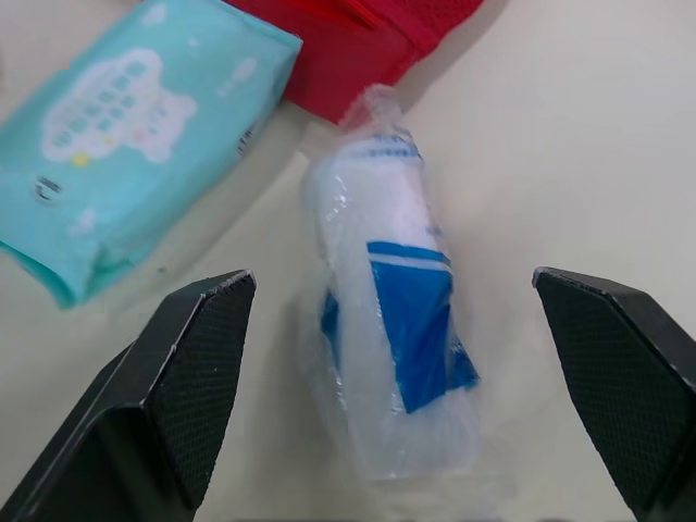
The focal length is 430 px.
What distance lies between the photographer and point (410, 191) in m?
0.116

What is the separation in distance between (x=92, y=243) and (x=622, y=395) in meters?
0.122

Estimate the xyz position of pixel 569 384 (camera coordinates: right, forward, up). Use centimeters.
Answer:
(4.7, 8.9, -2.6)

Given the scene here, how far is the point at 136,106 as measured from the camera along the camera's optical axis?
12.4 centimetres

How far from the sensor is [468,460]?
0.095m

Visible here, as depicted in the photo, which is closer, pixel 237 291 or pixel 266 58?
pixel 237 291

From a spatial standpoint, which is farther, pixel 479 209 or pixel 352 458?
pixel 479 209

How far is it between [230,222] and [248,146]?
0.025 metres

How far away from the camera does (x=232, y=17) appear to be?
0.133m

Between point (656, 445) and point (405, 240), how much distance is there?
0.063 m

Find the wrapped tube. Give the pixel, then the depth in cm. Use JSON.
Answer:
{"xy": [398, 250], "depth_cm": 10.3}

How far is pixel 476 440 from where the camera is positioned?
0.100 metres

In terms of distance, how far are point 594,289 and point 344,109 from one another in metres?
0.100

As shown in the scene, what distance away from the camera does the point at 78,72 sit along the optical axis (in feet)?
0.400

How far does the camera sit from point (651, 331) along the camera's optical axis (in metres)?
0.066

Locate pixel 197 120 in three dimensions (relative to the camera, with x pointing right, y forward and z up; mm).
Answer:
(-45, 124, 42)

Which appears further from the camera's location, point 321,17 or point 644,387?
point 321,17

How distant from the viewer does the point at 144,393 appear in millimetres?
57
